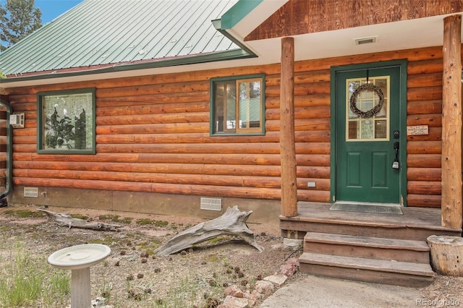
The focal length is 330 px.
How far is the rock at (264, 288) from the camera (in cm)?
330.3
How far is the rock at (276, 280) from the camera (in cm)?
354.9
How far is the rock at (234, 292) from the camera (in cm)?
311.5
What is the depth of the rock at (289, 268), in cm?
384.0
